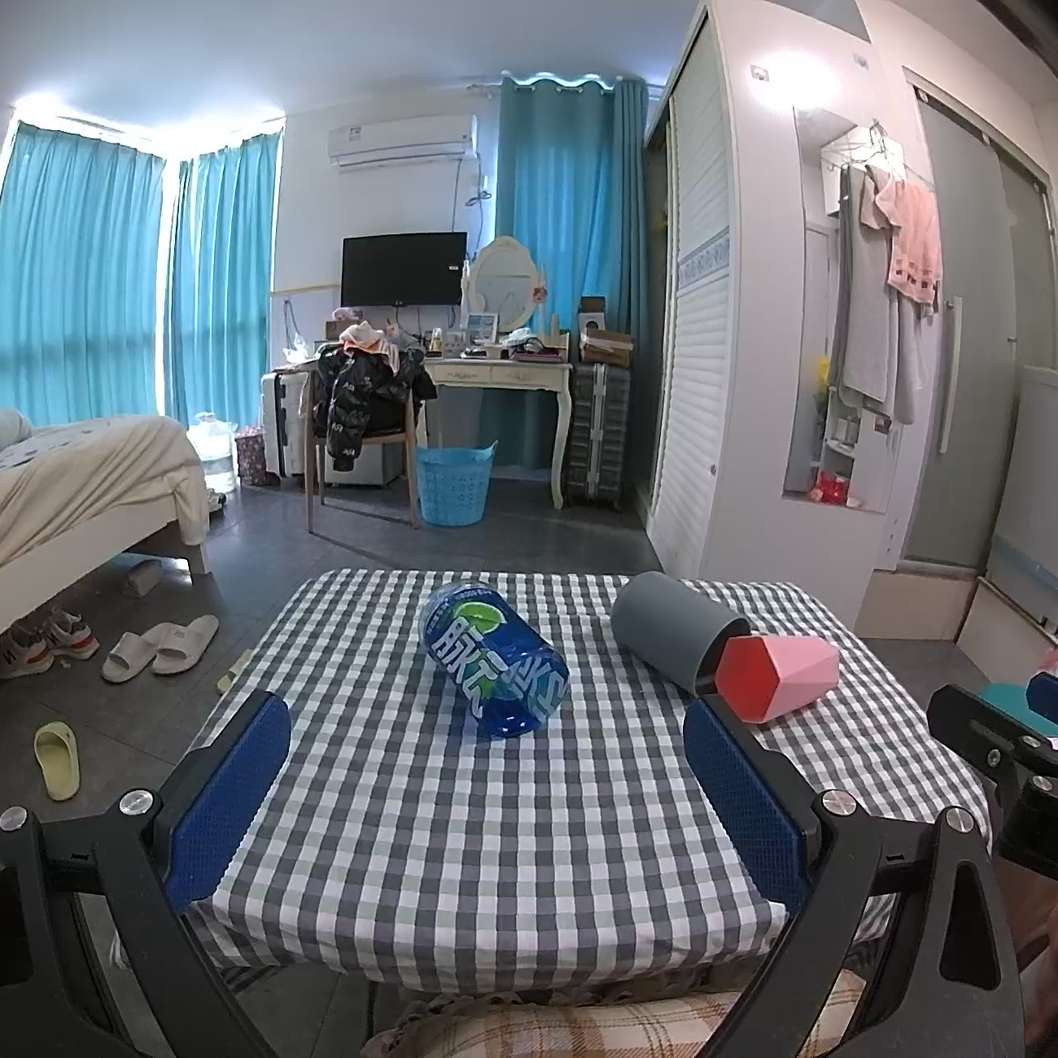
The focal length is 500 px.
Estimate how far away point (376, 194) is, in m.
2.319
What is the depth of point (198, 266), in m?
2.682
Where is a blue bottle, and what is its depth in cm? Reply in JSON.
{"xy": [510, 677], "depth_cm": 29.1}
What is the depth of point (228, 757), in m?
0.080
